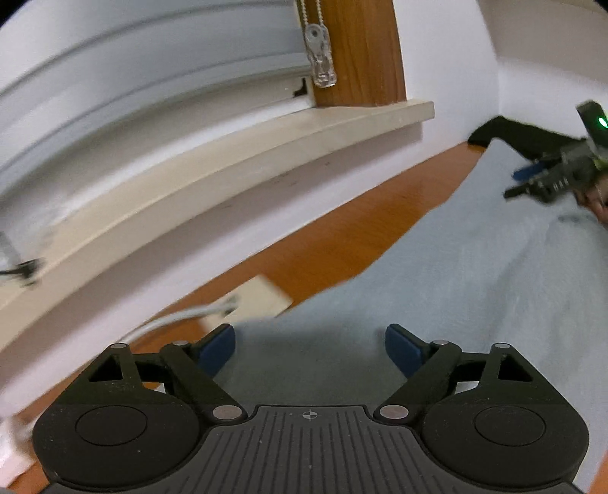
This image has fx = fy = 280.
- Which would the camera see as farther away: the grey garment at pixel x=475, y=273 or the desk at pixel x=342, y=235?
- the desk
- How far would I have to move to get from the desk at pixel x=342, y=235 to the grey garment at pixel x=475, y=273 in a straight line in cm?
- 14.5 cm
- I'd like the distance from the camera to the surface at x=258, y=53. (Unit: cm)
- 27.3 cm
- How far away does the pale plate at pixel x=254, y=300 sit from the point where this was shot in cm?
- 24.5 cm
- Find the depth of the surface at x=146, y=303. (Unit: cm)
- 23.9 cm
